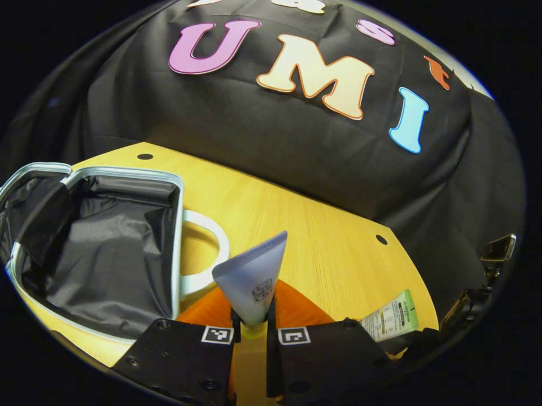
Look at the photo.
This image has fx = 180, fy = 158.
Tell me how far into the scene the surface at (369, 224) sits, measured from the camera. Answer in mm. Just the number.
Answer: 602
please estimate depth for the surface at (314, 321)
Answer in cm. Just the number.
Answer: 7.4
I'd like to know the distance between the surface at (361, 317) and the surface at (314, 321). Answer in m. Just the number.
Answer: 0.223
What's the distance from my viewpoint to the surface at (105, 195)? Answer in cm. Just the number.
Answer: 22.5
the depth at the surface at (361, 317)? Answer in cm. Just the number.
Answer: 20.5
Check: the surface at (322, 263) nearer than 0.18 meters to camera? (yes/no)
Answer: no
